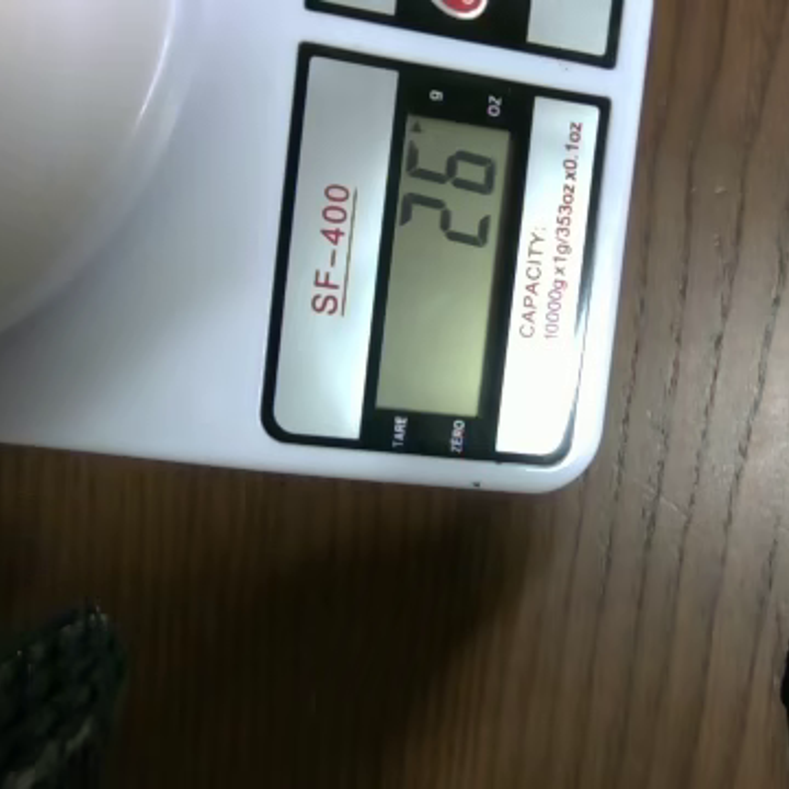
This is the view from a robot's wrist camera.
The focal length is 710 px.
1. Determine whether the gripper is lined up with the scale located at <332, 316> to a tolerance of 2 inches. Return a boolean.
True
2. How far does the arm still need to advance before the fingertips are even with the scale?
Approximately 1.9 inches.
3. Is the fingertip distance to the display located at <452, 178> shorter than 7 inches? Return a boolean.
True
